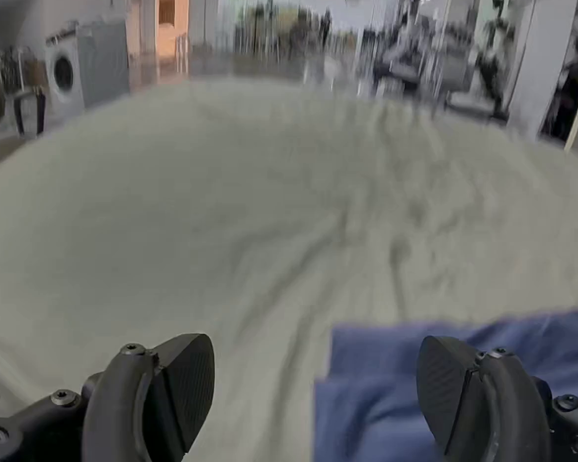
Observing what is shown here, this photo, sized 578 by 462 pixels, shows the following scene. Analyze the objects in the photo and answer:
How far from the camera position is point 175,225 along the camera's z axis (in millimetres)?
323

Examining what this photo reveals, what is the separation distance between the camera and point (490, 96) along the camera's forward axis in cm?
228.4

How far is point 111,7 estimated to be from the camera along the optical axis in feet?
15.040

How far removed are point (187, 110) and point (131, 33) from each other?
7414 millimetres

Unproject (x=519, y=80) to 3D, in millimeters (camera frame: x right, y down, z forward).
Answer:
(2800, -1821, 2306)

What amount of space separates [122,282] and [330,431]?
0.231 meters

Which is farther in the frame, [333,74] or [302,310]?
[333,74]

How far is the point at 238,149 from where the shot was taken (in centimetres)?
48.3

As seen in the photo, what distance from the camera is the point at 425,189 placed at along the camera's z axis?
411 millimetres

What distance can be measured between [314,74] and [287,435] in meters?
4.872

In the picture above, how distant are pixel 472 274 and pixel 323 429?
0.765 feet

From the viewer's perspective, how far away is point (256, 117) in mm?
619

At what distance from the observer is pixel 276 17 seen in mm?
5496

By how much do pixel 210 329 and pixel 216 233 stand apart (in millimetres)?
121

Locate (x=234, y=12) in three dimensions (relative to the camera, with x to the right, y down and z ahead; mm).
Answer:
(-1485, -5348, 5489)

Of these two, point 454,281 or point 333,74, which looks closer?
point 454,281

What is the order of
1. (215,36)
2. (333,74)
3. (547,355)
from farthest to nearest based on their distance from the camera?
1. (215,36)
2. (333,74)
3. (547,355)

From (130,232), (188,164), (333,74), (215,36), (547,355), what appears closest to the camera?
(547,355)

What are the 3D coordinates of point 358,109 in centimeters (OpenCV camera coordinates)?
(19.5, -34.7, 73.4)

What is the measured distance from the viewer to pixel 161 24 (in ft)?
17.729

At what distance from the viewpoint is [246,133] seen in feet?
1.778

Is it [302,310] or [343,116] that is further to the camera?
[343,116]

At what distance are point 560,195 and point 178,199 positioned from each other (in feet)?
2.633
